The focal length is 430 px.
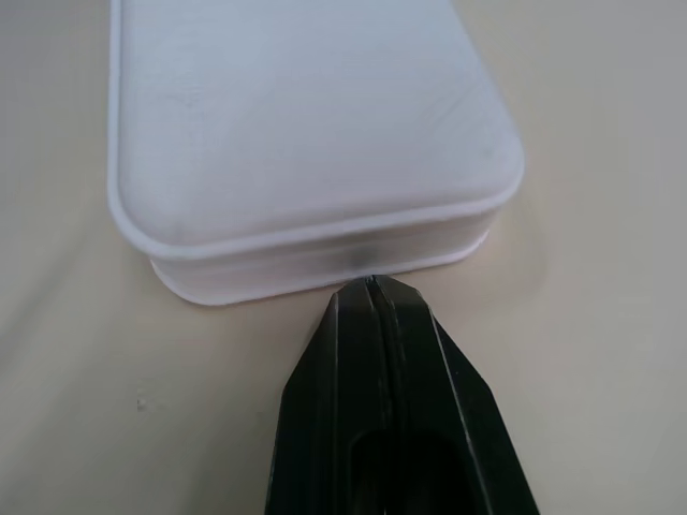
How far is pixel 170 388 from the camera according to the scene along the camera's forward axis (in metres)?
0.093

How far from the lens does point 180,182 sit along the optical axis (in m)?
0.081

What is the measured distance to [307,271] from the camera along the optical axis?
0.307ft

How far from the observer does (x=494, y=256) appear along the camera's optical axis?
0.108 meters

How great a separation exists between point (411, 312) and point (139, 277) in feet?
0.231

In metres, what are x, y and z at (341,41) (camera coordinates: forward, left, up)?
(0.099, -0.001, 0.051)

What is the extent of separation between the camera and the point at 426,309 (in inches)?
2.89

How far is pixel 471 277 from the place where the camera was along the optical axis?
4.15 inches

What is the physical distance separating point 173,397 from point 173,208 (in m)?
0.043

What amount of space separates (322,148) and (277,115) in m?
0.013

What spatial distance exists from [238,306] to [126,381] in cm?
3.0

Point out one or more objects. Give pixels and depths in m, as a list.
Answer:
- end wall [323,269]: 0.094 m

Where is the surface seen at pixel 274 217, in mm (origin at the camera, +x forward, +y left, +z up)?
(79, 12, 7)

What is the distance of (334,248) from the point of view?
3.40 inches

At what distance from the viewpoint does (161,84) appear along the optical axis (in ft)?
0.302
